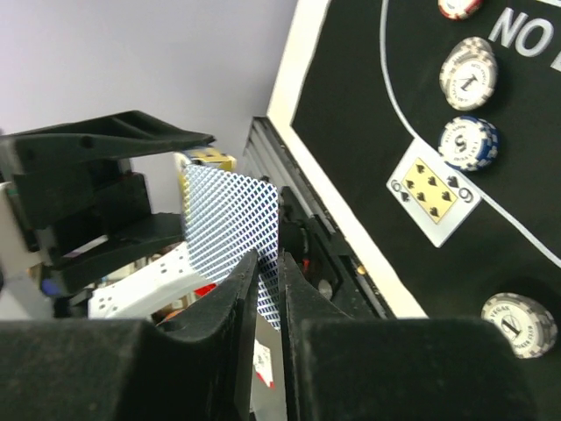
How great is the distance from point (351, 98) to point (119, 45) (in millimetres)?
366

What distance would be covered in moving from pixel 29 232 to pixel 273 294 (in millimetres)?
187

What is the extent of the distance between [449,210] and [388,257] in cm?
9.2

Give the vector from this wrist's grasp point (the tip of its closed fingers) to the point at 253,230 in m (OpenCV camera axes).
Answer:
(-0.007, -0.012, 0.003)

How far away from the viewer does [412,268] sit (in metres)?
0.338

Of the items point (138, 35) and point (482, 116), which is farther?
point (138, 35)

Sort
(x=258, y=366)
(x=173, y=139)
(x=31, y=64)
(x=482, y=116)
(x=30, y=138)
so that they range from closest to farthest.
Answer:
(x=30, y=138)
(x=173, y=139)
(x=482, y=116)
(x=31, y=64)
(x=258, y=366)

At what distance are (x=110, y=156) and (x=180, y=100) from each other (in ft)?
1.407

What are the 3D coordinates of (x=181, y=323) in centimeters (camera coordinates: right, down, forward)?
(-2.2, 2.4, 7.5)

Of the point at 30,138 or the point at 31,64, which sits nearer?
the point at 30,138

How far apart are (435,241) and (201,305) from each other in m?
0.275

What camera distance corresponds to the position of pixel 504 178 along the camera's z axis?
25.3 cm

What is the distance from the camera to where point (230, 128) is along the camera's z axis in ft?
2.262

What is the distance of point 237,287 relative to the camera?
0.102 meters

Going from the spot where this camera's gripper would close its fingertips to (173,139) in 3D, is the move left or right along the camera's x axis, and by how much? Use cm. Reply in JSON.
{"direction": "left", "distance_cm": 6.9}

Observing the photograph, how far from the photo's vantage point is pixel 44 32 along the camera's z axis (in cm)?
47.4

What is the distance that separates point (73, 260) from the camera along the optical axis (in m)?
0.241

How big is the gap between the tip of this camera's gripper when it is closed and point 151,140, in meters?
0.139

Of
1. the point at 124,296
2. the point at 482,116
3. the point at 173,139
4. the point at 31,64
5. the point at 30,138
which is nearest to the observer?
the point at 30,138

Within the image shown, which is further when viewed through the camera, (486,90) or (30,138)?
(486,90)

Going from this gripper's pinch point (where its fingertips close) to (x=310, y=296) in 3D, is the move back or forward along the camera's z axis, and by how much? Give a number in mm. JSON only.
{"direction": "back", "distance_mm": 55}

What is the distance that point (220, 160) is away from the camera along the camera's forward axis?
189 mm

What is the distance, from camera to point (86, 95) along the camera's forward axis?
1.801 ft

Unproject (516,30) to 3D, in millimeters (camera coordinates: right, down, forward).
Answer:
(166, -129, 241)

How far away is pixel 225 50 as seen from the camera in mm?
577

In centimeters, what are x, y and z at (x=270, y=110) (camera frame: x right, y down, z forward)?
(-2.3, -18.5, 62.3)

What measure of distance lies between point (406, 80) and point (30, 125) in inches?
22.46
